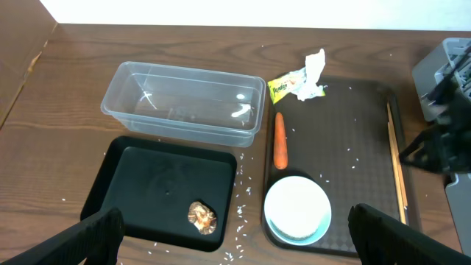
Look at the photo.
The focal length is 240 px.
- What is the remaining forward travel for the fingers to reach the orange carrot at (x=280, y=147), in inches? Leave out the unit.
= 14.4
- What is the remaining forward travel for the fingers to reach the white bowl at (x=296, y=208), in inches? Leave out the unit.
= 10.9
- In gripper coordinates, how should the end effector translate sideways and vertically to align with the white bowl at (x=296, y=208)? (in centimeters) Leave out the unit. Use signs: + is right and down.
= (11.4, 26.0)
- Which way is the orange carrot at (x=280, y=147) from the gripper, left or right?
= right
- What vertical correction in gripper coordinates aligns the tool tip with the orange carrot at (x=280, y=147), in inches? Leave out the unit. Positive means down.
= 6.9
